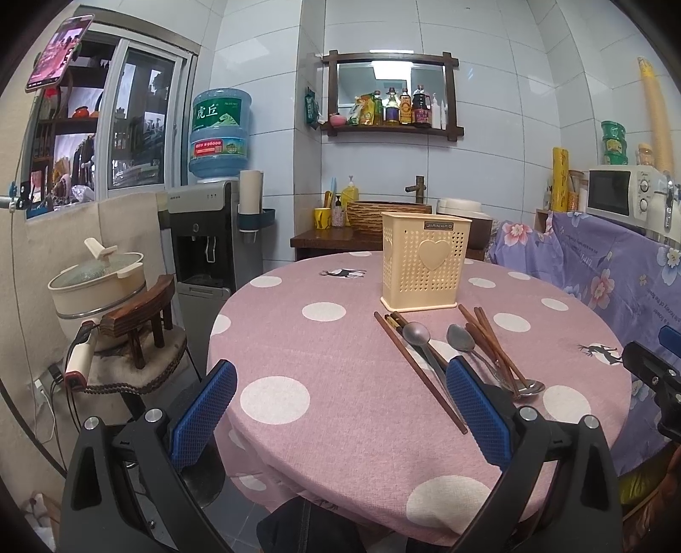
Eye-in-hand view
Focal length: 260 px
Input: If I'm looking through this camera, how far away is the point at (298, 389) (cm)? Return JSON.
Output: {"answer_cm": 25.0}
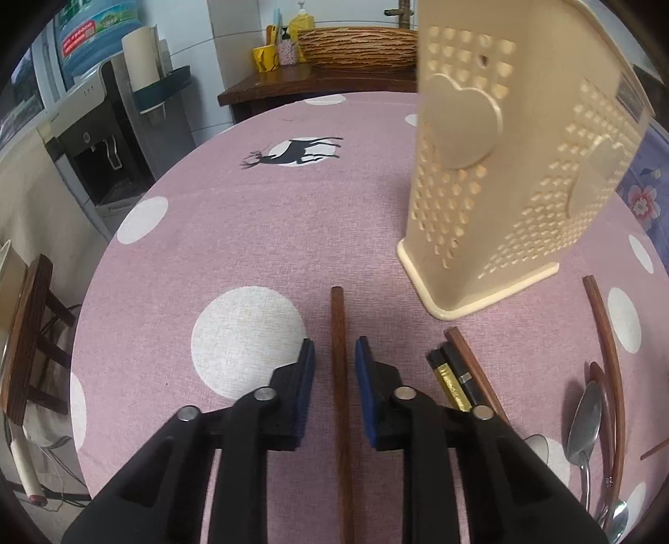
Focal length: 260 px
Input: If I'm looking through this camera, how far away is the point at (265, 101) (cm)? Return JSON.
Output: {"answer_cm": 55.1}
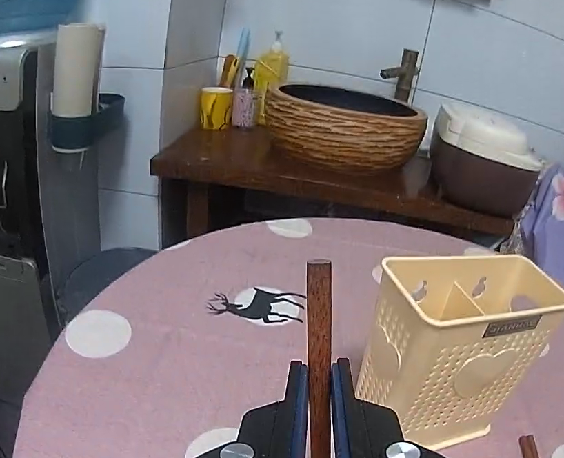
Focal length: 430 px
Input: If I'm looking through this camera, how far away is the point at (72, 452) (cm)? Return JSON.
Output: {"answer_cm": 26.6}
